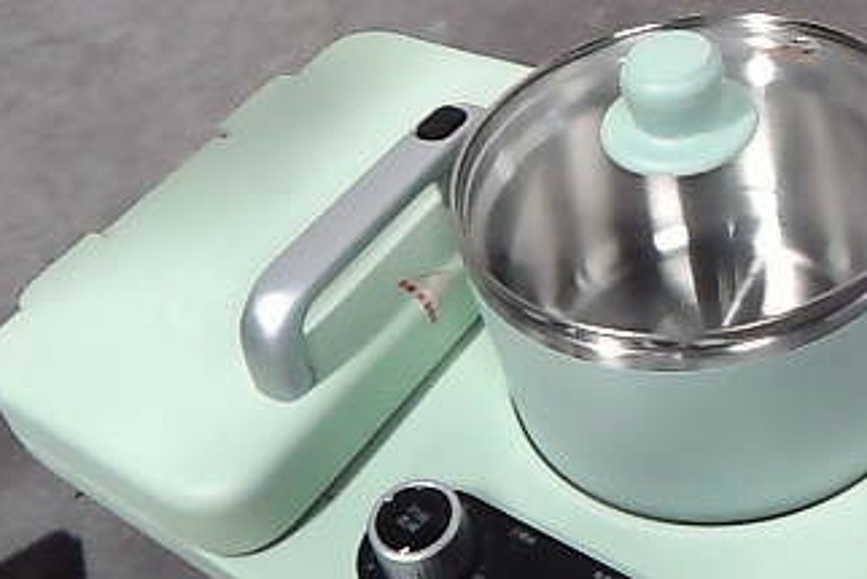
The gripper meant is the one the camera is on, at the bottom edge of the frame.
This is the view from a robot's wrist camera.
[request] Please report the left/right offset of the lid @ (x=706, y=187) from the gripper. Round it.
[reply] Right 3 in
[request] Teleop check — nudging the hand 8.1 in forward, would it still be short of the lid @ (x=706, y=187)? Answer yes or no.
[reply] Yes
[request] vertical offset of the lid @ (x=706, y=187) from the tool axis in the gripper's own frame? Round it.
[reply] Down 2 in
